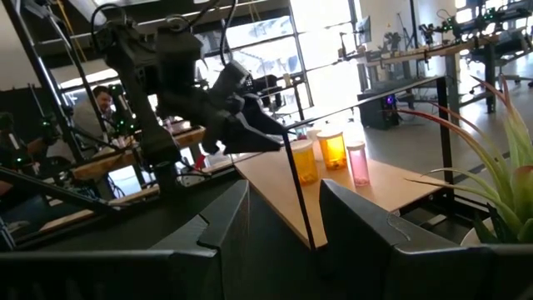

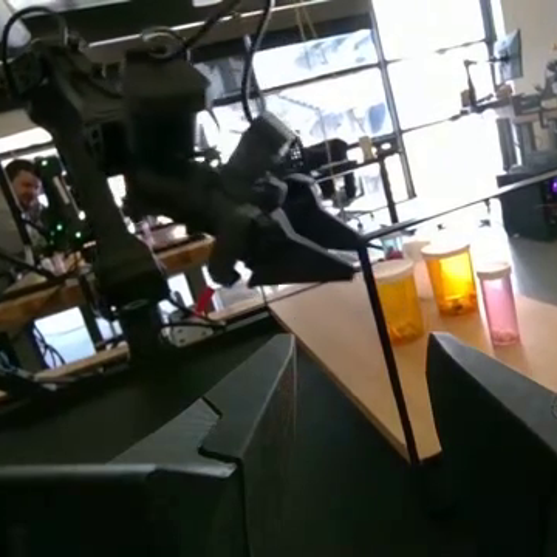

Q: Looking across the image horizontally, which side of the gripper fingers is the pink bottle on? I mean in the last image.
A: right
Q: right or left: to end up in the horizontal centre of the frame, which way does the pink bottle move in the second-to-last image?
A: left
